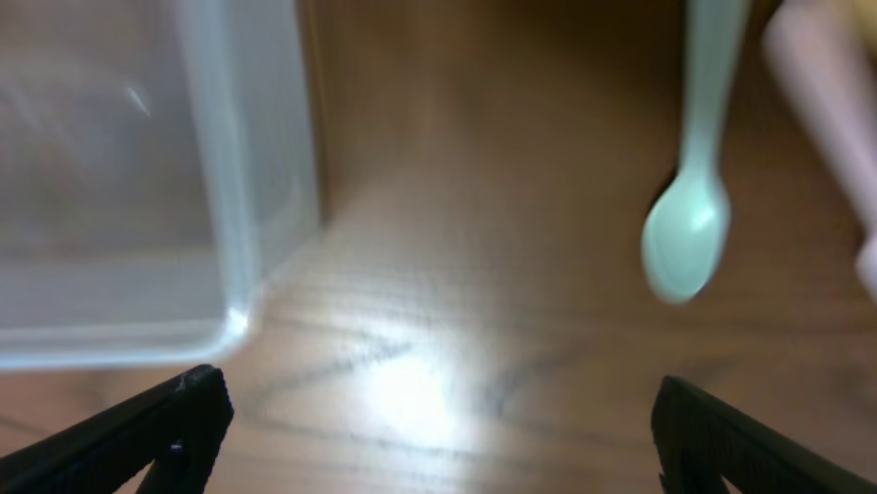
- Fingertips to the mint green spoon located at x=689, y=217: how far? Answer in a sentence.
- The Euclidean distance from the gripper fingertips to the mint green spoon located at x=689, y=217 is 15.9 cm.
